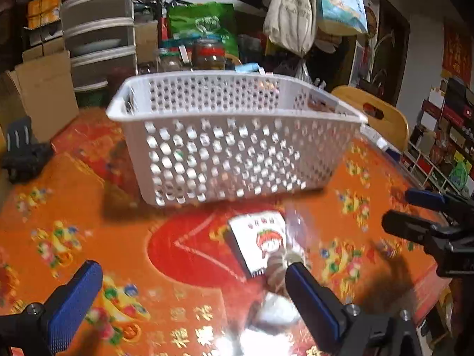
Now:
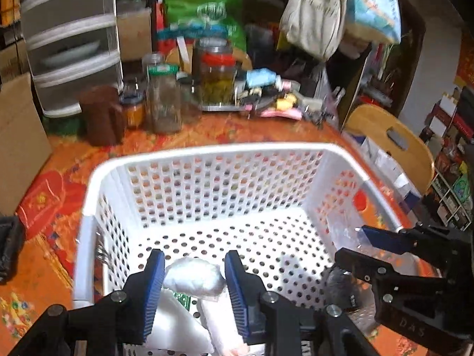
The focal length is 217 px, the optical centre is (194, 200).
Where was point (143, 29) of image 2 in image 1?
[151, 38]
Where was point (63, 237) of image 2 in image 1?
[87, 150]
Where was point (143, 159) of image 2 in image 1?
[158, 76]
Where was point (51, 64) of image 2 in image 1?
[83, 51]
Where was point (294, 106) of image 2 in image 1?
hidden
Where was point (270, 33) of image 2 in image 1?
[259, 41]
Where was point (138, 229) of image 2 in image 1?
hidden
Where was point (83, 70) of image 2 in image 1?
[109, 55]
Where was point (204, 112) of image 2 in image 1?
hidden
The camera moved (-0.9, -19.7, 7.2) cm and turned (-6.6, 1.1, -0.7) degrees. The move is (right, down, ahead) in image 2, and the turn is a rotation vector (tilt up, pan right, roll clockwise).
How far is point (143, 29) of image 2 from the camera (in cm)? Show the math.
Match in image 1: (151, 38)
Lens distortion: too large to triangulate
Depth by eye ≈ 64.8 cm
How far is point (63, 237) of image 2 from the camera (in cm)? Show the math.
Match in image 1: (87, 150)
Lens distortion: too large to triangulate
Depth by eye ≈ 28.5 cm
